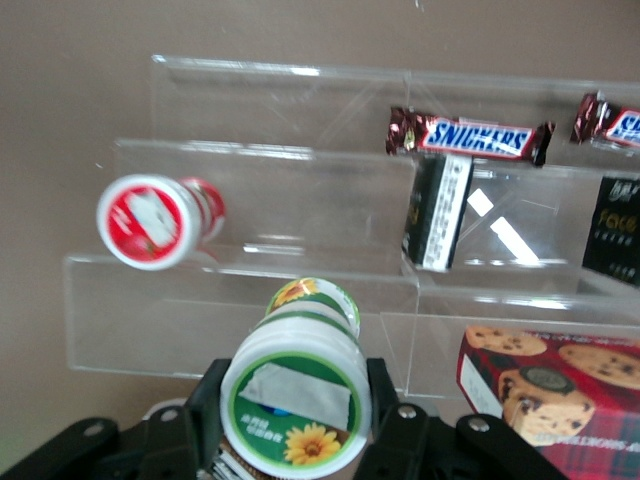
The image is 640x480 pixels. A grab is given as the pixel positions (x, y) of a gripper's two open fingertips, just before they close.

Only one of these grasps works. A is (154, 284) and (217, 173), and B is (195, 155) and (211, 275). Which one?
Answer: A

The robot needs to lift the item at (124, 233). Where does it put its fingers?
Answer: [[143, 278], [152, 149]]

